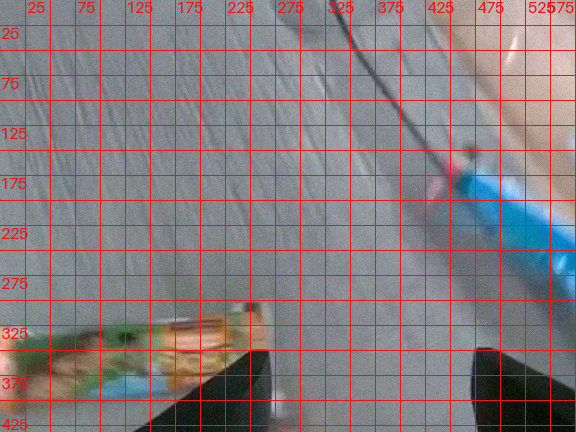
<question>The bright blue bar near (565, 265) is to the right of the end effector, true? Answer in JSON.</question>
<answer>{"estimate": true}</answer>
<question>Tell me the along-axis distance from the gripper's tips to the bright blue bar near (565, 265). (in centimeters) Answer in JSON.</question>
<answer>{"estimate_cm": 12.1}</answer>
